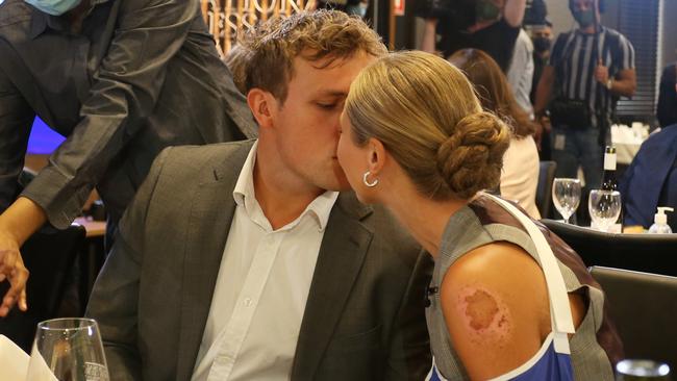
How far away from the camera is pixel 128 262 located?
198 centimetres

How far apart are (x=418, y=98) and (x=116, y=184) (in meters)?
1.49

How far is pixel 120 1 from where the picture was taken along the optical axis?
2541 mm

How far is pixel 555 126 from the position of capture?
22.4ft

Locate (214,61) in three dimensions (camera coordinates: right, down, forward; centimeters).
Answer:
(-35, -36, 280)

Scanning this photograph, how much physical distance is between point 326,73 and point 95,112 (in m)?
0.84

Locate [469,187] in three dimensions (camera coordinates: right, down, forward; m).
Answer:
(0.19, 0.00, 1.47)

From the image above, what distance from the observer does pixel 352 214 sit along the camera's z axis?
192 centimetres

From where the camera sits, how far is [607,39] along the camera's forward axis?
273 inches

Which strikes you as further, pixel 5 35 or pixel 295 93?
pixel 5 35

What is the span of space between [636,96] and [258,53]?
18.3ft

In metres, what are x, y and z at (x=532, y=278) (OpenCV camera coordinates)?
(0.27, 0.12, 1.36)

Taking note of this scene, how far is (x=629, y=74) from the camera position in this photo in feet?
22.8

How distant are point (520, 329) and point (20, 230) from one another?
1324mm

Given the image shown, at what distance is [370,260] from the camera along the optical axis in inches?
73.5

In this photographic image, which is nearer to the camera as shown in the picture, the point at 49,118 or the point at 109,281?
the point at 109,281

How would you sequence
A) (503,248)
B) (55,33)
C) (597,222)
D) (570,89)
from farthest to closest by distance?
(570,89) > (597,222) > (55,33) > (503,248)

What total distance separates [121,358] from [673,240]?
1.66 metres

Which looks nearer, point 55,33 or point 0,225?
point 0,225

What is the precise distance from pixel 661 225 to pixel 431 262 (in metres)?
2.17

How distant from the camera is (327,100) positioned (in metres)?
1.87

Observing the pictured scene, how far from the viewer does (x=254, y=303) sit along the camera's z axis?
1.89 meters

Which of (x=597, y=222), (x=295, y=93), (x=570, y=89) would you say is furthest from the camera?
(x=570, y=89)
